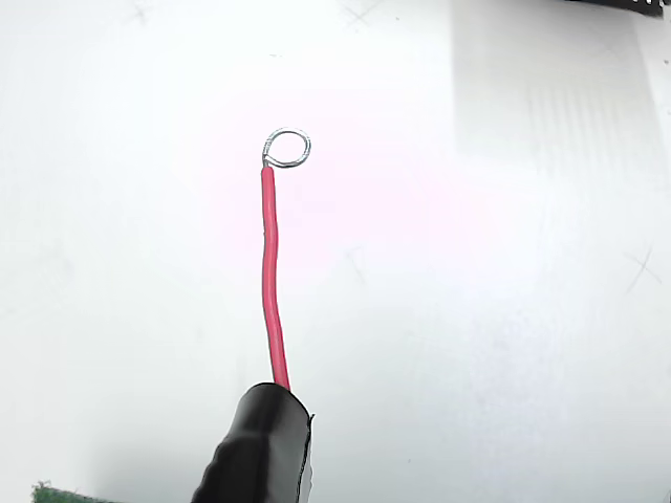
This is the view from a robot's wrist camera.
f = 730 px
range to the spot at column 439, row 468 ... 223mm.
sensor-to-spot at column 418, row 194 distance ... 269mm.
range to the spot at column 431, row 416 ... 231mm.
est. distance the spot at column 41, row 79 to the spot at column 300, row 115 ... 134mm.
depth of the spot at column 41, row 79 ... 307mm.
